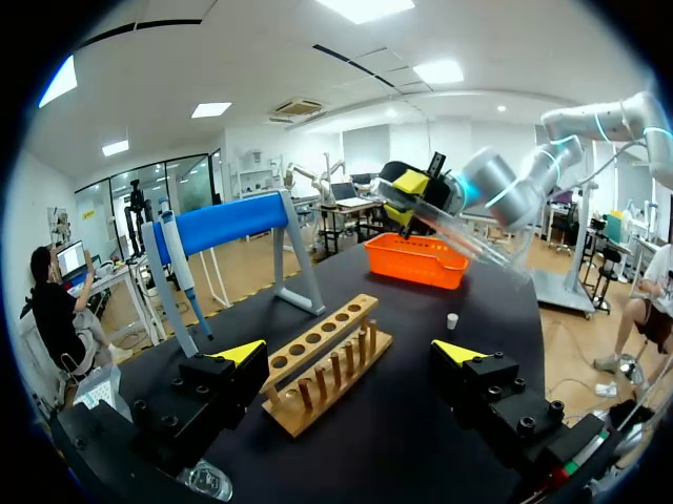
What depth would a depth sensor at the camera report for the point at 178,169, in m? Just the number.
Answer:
3.99
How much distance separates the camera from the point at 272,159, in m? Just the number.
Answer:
4.56
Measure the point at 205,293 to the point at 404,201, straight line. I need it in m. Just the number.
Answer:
2.70
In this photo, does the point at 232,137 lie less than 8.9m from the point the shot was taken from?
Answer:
yes
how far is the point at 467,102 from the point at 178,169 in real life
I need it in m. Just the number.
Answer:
6.48
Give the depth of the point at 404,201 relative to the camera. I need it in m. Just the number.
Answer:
0.22
